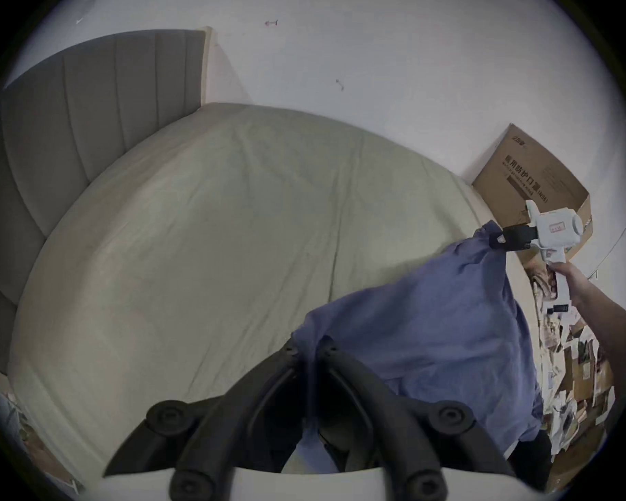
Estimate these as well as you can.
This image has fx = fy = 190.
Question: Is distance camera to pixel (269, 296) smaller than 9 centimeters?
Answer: no

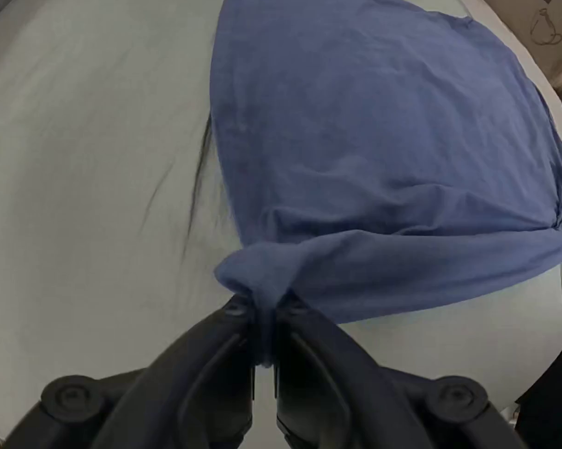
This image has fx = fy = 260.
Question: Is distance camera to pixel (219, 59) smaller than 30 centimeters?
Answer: yes

